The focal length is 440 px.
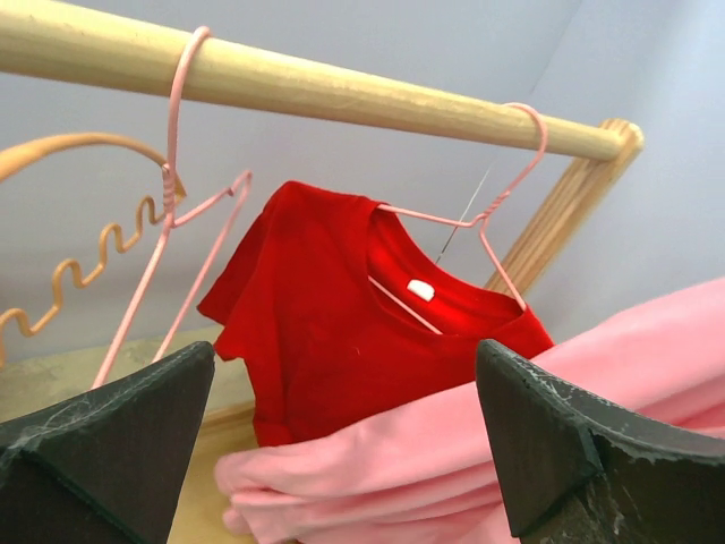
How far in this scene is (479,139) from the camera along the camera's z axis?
31.1 centimetres

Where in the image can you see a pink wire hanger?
(495,205)

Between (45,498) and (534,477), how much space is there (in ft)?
0.309

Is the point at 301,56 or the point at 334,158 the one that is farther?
the point at 334,158

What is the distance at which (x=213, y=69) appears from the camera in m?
0.191

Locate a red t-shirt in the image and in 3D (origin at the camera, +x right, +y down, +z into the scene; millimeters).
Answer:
(330, 307), at (-44, 37, 511)

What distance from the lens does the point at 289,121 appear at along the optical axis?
618 mm

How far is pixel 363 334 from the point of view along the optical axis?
1.626ft

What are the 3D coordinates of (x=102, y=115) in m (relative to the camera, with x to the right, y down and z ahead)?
(-0.298, -0.180, 0.488)

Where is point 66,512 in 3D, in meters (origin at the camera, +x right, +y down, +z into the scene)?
(-0.052, 0.041, 0.075)

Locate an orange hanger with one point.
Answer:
[79, 273]

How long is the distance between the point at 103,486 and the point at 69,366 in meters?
0.697

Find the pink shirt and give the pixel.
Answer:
[453,455]

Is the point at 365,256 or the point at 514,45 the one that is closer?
the point at 365,256

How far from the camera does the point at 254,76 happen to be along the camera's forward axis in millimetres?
203

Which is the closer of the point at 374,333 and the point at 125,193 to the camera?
the point at 374,333

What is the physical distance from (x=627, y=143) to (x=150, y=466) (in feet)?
1.516

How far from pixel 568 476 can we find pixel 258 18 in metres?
0.558

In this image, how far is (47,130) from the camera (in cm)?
47.1

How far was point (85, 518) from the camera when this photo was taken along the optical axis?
0.262 ft

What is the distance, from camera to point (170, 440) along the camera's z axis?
114 mm
